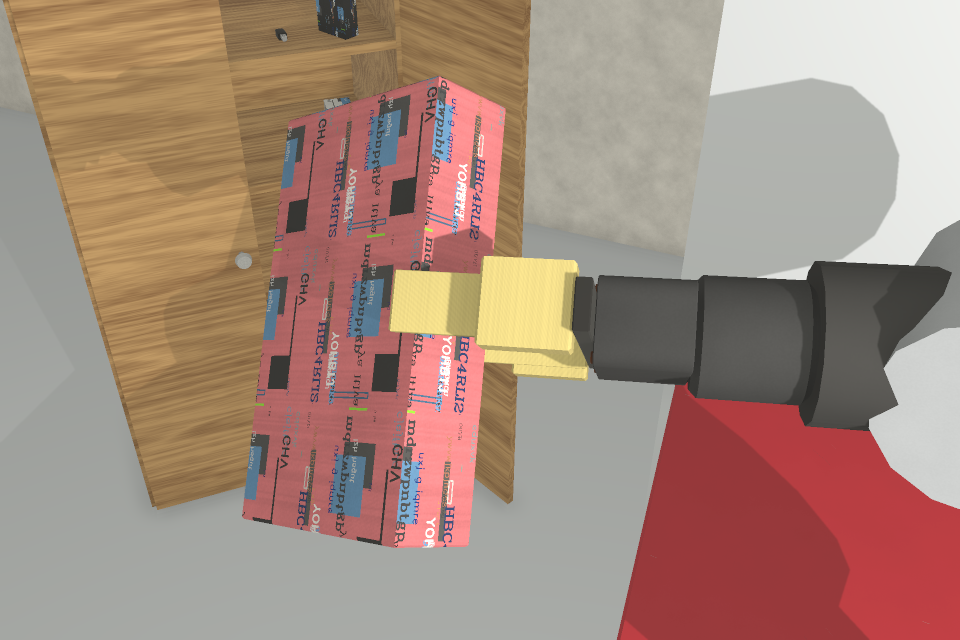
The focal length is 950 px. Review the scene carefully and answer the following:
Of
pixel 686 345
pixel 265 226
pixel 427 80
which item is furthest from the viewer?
pixel 265 226

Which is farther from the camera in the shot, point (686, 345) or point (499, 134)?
point (499, 134)

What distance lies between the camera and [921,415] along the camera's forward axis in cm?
32.9

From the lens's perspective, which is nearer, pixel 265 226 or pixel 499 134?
pixel 499 134

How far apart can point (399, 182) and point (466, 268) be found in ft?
0.136

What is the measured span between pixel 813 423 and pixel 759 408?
13.14 inches

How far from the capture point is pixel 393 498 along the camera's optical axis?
13.23 inches

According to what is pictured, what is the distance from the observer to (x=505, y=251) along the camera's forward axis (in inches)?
59.93

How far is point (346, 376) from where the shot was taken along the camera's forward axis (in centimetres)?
36.5

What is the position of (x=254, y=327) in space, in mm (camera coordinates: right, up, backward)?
(-399, -13, -1683)

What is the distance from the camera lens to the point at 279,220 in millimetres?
414

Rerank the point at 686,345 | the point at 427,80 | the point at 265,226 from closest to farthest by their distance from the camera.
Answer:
the point at 686,345 < the point at 427,80 < the point at 265,226

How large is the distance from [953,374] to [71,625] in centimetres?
164.9

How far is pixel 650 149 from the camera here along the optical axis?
2428 mm

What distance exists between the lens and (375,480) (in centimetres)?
34.4

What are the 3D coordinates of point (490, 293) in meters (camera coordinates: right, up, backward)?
(0.004, 0.009, -0.325)

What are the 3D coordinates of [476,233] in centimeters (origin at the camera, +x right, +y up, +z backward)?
(-0.1, 3.3, -36.8)

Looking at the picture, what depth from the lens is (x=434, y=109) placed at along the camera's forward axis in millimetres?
355

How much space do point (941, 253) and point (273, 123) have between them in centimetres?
151.7

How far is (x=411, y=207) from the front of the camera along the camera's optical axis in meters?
0.355

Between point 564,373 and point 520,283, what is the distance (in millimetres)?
102

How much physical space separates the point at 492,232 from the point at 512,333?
0.216 ft

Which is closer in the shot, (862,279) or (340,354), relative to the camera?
(862,279)
